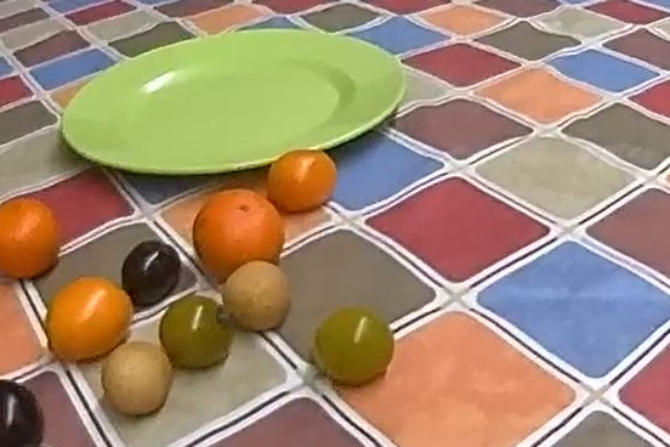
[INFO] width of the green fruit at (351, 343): 3 centimetres.
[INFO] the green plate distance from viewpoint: 47 centimetres.
